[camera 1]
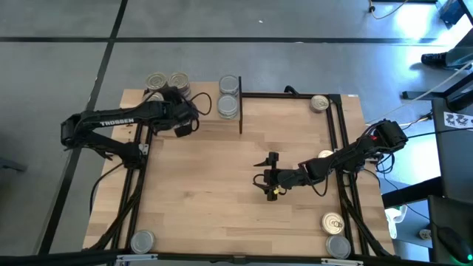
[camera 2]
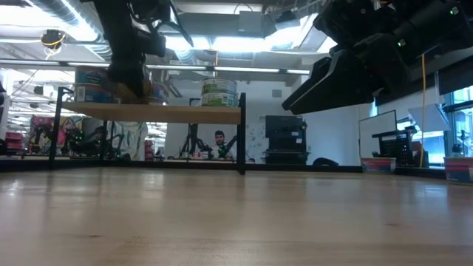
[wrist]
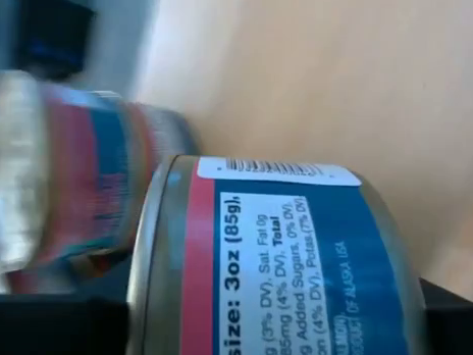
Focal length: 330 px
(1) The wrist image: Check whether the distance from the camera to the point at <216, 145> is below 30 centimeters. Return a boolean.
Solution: true
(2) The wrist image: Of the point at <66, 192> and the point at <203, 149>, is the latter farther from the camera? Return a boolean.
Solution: true
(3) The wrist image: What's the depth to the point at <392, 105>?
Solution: The scene depth at the point at <392, 105> is 11.8 centimeters.
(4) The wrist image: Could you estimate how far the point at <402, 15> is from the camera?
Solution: From where the picture was taken, the point at <402, 15> is about 11.6 centimeters away.
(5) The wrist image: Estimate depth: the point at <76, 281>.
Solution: The point at <76, 281> has a depth from the camera of 16.1 centimeters.
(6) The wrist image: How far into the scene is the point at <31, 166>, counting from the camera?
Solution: Judging by eye, the point at <31, 166> is 12.9 centimeters from the camera.
